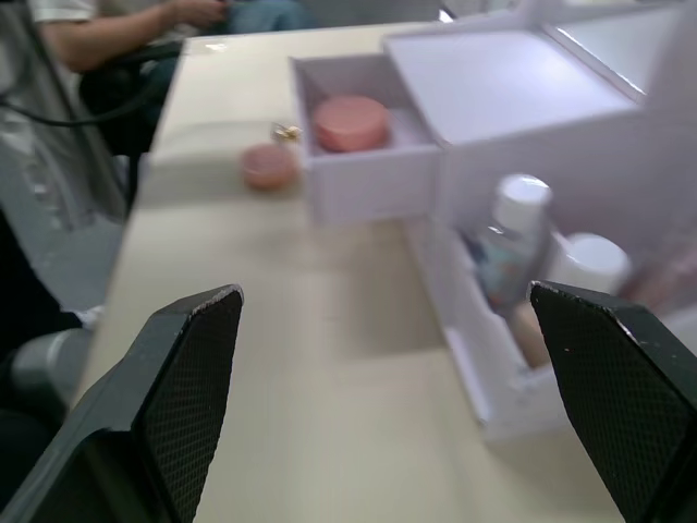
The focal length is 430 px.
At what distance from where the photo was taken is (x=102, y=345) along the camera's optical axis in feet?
1.01

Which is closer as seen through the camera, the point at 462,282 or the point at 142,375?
the point at 142,375

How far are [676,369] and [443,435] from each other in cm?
21.6

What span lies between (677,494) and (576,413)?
0.075ft

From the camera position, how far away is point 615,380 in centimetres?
7.1

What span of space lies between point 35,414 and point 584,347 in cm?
46.8

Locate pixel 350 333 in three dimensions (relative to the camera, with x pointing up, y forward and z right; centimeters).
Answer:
(-5.4, 31.0, 0.0)

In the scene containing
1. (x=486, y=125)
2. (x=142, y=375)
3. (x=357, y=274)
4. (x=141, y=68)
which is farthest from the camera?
(x=141, y=68)

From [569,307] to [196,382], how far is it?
74 millimetres

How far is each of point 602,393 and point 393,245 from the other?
29.4 centimetres

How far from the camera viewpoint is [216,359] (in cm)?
8.2

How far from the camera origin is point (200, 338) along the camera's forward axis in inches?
3.00

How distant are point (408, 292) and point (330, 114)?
5.94 inches

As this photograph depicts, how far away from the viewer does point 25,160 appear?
1.02 metres

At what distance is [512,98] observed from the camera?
285mm

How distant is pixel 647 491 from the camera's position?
0.211 feet

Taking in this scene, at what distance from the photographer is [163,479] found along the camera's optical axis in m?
0.06

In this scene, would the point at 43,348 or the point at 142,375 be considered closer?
the point at 142,375

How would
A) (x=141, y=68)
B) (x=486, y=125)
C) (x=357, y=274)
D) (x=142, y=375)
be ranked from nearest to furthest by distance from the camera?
(x=142, y=375), (x=486, y=125), (x=357, y=274), (x=141, y=68)

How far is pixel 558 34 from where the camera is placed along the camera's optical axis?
347mm

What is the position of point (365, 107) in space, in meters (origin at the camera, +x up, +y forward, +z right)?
(0.122, 0.340, 0.012)

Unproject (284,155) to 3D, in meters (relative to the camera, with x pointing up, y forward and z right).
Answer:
(0.110, 0.447, -0.069)

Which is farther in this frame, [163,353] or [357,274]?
[357,274]
